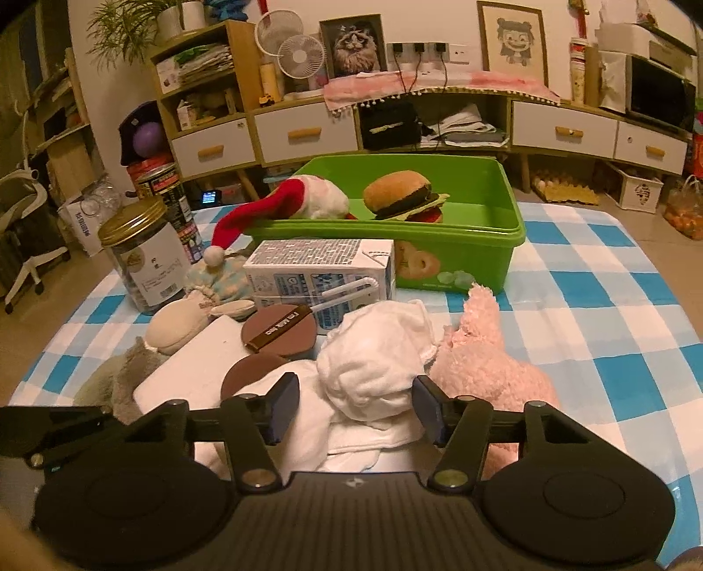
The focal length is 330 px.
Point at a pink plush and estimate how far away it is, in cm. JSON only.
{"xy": [488, 360], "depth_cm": 14.5}
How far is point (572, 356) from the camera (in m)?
0.200
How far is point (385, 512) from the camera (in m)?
0.047
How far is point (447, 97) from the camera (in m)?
0.986
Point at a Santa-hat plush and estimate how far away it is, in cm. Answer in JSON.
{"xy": [281, 207], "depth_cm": 27.0}
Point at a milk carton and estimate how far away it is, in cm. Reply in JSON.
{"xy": [321, 272], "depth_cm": 21.5}
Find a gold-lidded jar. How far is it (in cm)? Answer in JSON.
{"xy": [141, 259], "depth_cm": 27.0}
